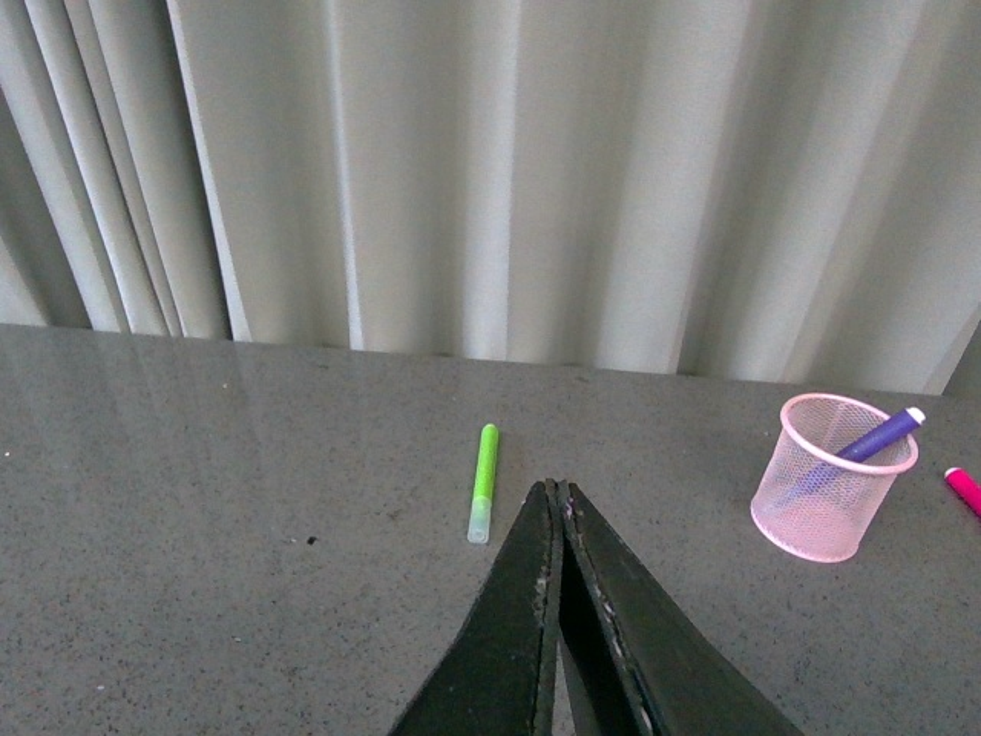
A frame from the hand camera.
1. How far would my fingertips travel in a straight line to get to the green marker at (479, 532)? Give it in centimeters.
36.7cm.
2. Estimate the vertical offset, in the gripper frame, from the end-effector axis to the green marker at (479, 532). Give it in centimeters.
Down: 25.9cm.
